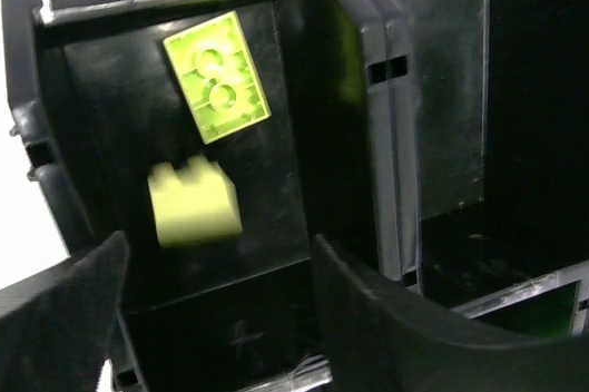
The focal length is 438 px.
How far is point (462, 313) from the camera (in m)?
0.197
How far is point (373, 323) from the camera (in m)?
0.078
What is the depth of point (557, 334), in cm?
25.2
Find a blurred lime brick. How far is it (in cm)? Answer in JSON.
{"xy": [195, 205], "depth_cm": 16.7}
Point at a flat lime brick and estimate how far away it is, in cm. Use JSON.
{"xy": [217, 76], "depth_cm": 18.5}
